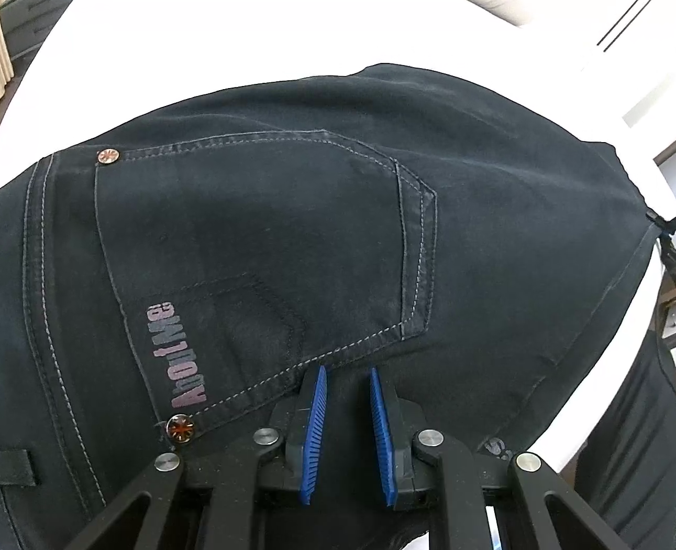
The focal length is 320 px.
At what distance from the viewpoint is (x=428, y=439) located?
7.4cm

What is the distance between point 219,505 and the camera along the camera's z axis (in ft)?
0.165

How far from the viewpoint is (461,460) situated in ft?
0.209

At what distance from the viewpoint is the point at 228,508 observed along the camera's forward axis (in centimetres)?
5.0

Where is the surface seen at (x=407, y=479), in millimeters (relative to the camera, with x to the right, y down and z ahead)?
(16, 48, 64)

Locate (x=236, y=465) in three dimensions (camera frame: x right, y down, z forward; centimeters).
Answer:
(-2.4, 4.4, 6.3)

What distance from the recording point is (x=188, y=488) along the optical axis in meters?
0.059

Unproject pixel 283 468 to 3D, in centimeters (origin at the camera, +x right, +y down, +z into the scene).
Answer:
(-1.3, 4.6, 6.8)

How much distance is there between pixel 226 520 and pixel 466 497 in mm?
49

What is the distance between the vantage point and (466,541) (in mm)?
40

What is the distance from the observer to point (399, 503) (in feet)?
0.203

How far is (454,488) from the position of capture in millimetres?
55

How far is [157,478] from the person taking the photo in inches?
2.23
